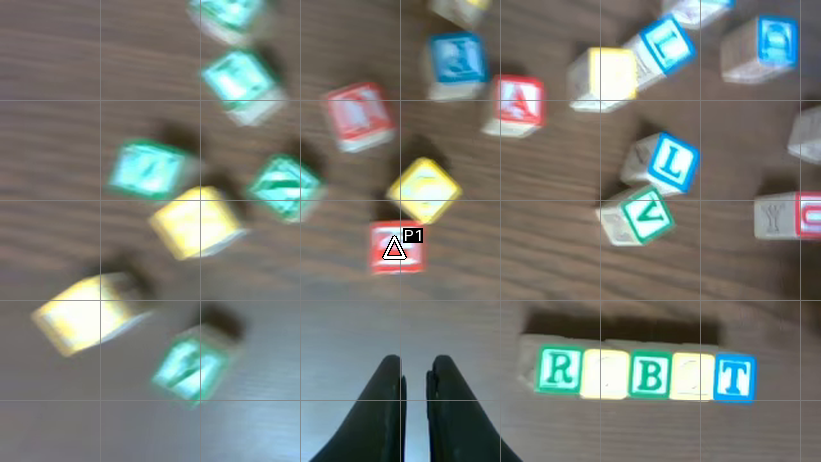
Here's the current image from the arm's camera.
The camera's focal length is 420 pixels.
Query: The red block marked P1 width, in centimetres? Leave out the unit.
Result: 3.2
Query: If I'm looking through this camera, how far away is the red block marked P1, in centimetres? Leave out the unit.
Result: 24.5
